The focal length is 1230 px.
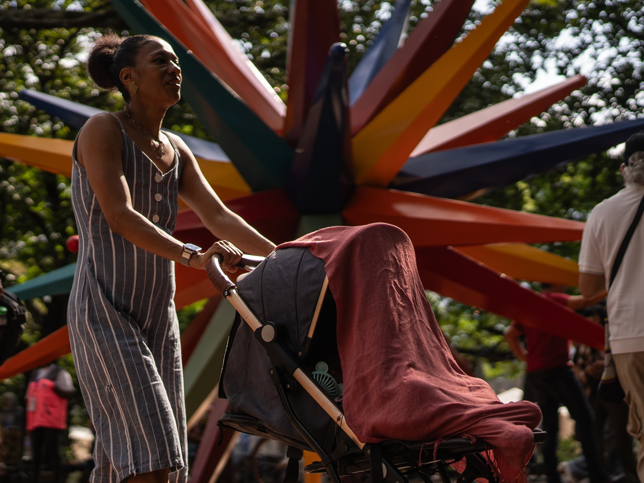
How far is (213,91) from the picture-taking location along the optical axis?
7.56 meters

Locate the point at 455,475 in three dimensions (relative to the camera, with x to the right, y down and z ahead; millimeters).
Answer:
(426, 747, 3925)

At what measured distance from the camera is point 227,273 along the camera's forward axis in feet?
14.9

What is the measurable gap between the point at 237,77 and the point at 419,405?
550cm

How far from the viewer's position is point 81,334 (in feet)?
14.3

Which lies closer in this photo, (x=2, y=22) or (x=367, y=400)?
(x=367, y=400)

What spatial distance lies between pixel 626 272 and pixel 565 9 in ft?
51.4

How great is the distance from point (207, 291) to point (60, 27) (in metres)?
7.68

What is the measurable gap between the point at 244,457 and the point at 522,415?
1307 cm

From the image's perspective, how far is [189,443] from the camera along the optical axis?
1578 cm

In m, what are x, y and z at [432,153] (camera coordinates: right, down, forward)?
(0.79, -0.63, 8.81)

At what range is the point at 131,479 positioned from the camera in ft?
14.1

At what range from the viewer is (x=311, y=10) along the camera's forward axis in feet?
27.6

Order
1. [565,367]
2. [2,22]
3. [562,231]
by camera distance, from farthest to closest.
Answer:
1. [2,22]
2. [565,367]
3. [562,231]

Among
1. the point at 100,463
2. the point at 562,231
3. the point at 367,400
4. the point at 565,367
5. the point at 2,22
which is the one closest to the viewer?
the point at 367,400

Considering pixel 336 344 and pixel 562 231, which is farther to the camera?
pixel 562 231

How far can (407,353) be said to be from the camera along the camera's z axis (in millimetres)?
3768

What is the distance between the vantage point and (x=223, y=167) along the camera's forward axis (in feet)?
28.2

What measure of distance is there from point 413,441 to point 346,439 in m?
0.28

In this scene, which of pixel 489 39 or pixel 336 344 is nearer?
pixel 336 344

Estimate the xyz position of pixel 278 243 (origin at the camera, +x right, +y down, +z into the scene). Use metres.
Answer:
(-0.30, 0.01, 8.58)

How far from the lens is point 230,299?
158 inches

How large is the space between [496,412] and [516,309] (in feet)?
17.2
